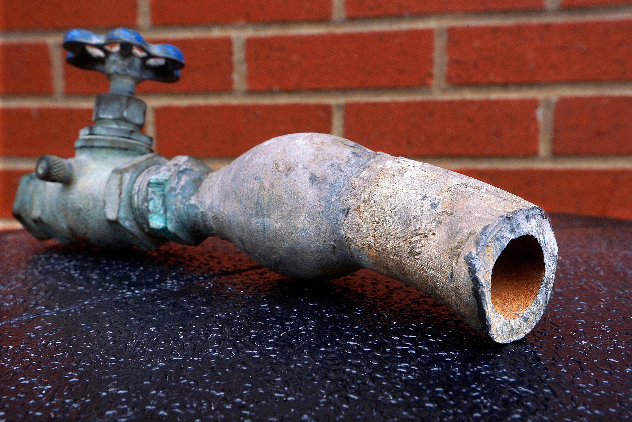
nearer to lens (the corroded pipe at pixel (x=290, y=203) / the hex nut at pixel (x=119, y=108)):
The corroded pipe
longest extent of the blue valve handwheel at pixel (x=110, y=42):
6.1 cm
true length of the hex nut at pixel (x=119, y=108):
2.6 cm
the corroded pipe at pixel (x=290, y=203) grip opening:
5.3 cm
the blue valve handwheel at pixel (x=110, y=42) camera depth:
27.2 cm
